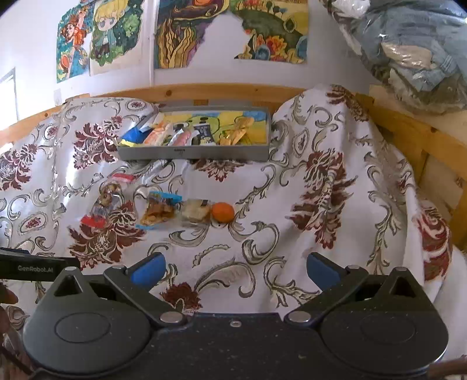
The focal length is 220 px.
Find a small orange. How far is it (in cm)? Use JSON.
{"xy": [222, 212], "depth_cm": 35.0}
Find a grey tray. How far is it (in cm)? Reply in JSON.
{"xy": [193, 153], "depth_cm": 44.0}
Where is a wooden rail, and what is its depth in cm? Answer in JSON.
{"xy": [204, 92], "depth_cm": 62.7}
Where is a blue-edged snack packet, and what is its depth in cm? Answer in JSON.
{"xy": [159, 209], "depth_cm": 36.3}
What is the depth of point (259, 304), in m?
0.227
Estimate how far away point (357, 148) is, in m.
0.351
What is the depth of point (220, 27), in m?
0.559
